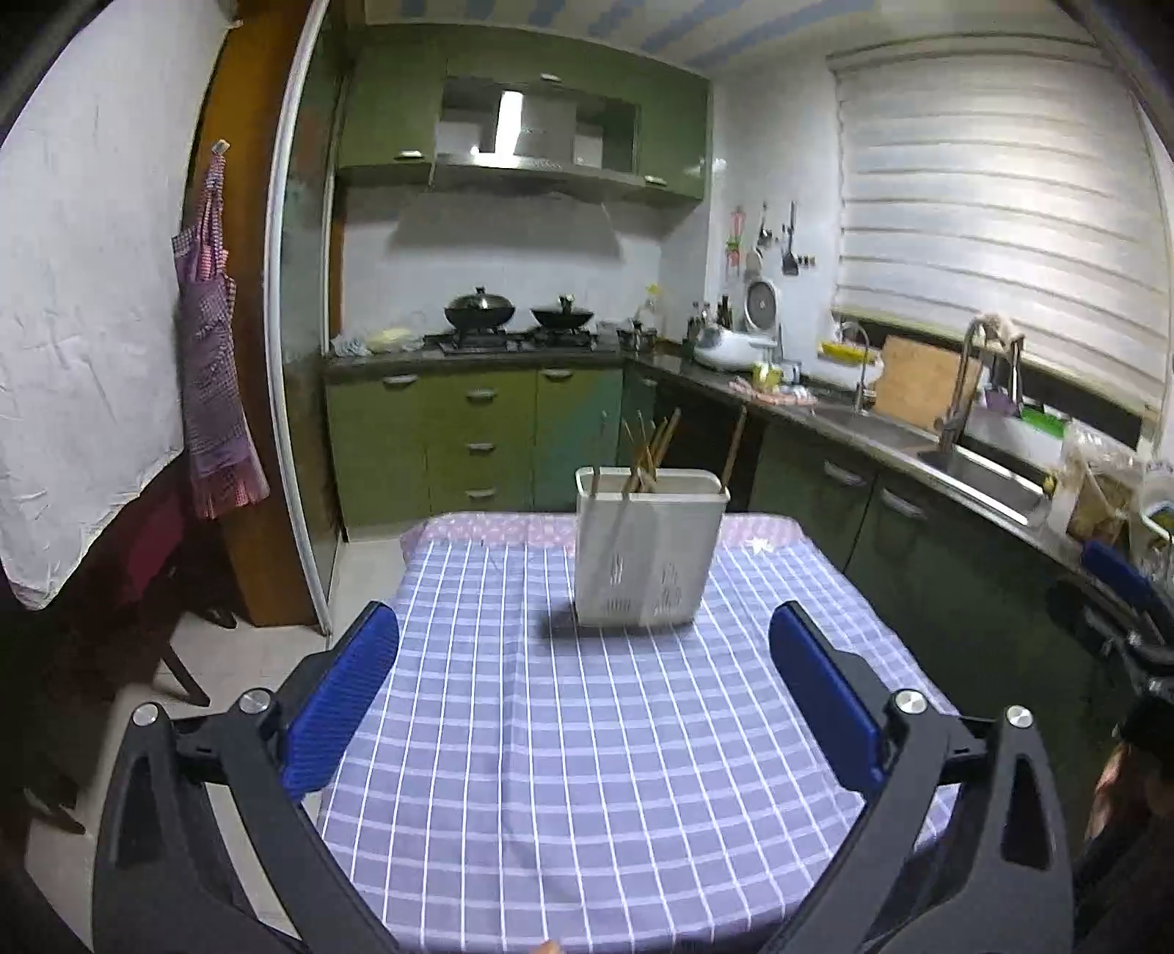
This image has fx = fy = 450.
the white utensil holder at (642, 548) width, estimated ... 14cm.
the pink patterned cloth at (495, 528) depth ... 66cm.
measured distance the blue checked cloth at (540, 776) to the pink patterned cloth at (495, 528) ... 41cm.
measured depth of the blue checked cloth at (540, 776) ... 30cm.
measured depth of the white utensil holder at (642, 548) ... 43cm.
